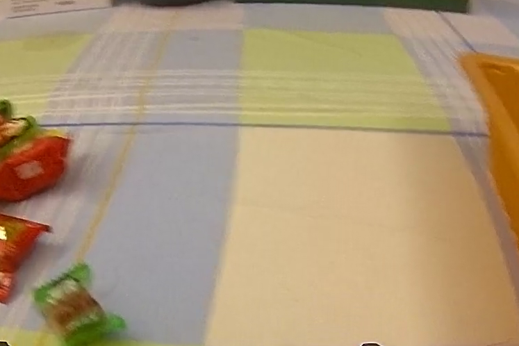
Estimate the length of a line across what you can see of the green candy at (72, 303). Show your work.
Physical size ~ 3.5 cm
Opposite edges: (56, 278), (98, 343)
Size in the image = sqrt((98 - 56)**2 + (343 - 278)**2) = 77 px
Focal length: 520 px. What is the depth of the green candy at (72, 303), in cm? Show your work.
Depth = focal length * physical size / size in the image = 520 * 3.5 / 77 = 23.6 cm
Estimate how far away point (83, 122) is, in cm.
36.1
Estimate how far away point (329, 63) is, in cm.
40.3
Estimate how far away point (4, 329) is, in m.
0.228
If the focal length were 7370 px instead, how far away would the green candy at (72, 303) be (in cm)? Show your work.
Depth = focal length * physical size / size in the image = 7370 * 3.5 / 77 = 335.0 cm
